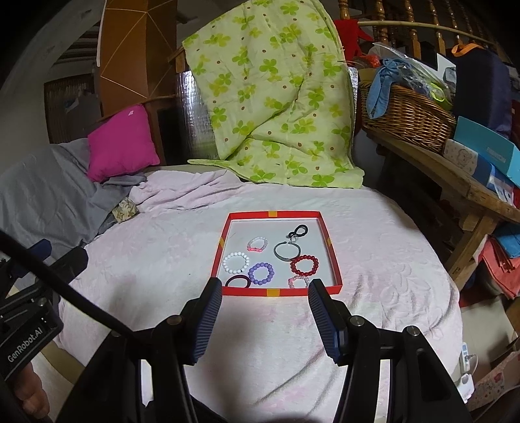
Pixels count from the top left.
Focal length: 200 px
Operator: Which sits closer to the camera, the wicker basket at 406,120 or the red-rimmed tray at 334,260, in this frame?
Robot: the red-rimmed tray
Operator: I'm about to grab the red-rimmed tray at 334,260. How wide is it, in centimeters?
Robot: ~28.2 centimeters
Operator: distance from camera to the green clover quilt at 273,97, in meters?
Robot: ~0.825 meters
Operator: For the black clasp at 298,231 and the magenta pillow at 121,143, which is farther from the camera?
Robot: the magenta pillow
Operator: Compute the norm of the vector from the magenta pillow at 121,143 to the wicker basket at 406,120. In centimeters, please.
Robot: ~121.5 centimeters
